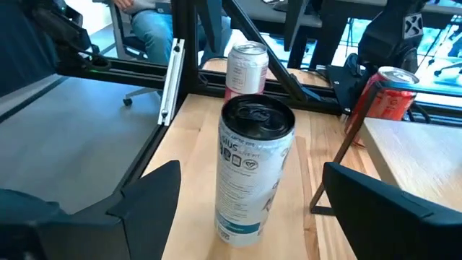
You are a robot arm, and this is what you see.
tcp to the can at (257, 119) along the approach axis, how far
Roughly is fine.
Looks like 6 centimetres.

